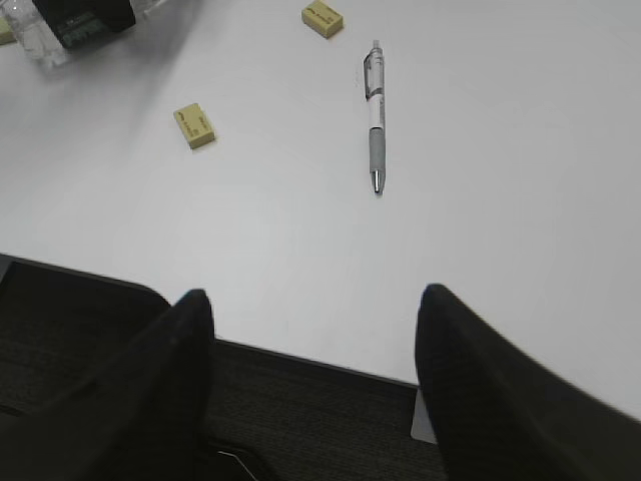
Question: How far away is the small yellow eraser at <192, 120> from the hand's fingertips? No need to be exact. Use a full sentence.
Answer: The distance from the fingertips to the small yellow eraser at <192, 120> is 304 mm.

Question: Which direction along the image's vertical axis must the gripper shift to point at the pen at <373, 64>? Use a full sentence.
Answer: In the wrist camera image, pointing straight at the pen requires the gripper to move up.

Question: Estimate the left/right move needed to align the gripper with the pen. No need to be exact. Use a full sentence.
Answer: Measured left/right from the fingertips, the pen sits 52 mm to the right.

